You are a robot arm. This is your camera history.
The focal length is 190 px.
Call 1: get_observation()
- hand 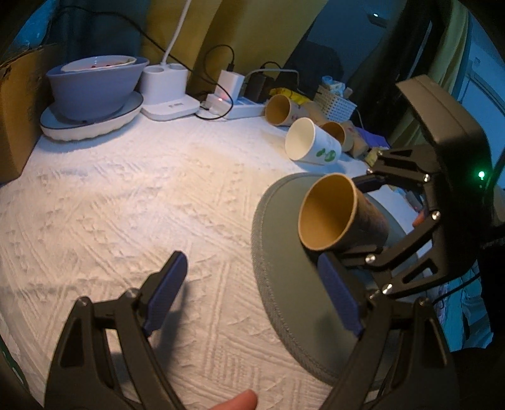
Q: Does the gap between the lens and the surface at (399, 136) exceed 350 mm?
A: yes
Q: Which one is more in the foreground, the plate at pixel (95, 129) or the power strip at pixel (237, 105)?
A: It looks like the plate is nearer.
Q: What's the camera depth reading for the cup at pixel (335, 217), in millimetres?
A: About 194 mm from the camera.
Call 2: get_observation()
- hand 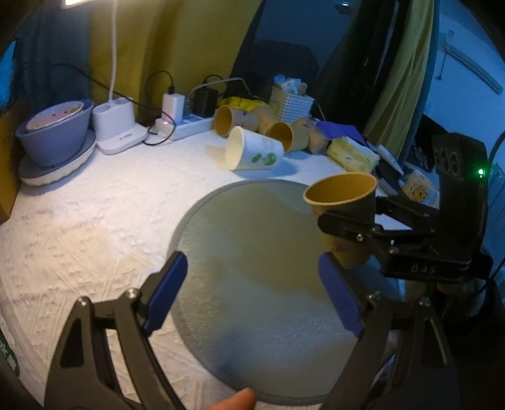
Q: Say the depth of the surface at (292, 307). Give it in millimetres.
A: It's 167 mm away.
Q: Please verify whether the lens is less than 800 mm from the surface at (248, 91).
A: yes
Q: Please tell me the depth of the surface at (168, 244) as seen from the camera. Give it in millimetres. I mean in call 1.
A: 137 mm, roughly.
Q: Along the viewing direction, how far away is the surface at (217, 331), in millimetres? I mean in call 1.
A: The depth is 106 mm.
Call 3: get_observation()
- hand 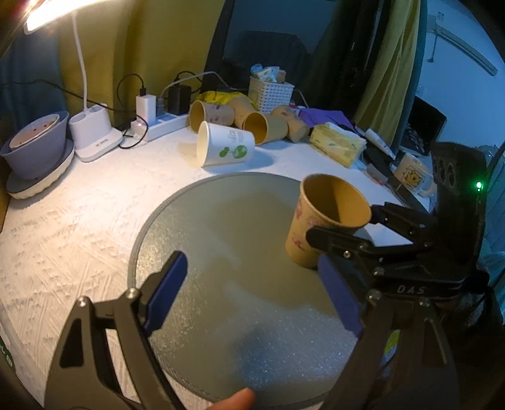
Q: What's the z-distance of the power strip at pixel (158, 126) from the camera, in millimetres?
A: 340 mm, roughly.
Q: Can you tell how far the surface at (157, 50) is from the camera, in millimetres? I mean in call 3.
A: Roughly 272 mm from the viewpoint.
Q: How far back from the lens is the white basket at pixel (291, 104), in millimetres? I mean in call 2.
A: About 474 mm.
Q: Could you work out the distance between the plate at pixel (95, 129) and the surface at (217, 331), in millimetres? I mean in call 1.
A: It comes to 251 mm.
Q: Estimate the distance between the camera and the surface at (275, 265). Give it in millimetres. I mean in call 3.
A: It's roughly 199 mm from the lens.
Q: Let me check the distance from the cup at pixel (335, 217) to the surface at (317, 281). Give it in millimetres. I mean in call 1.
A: ~72 mm
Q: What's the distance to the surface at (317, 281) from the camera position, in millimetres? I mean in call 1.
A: 159 mm.
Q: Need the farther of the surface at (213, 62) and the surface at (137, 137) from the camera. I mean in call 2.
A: The surface at (213, 62) lies farther out.
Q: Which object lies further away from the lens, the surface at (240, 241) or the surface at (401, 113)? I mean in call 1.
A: The surface at (401, 113) is further.
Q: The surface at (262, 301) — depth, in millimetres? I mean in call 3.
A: About 167 mm from the camera.
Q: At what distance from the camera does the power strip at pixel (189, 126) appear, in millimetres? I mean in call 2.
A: 369 mm.
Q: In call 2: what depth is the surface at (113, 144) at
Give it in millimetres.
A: Depth: 276 mm.
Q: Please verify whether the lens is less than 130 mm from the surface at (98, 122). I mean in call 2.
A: no
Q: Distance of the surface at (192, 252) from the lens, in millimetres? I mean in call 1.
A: Its depth is about 141 mm.
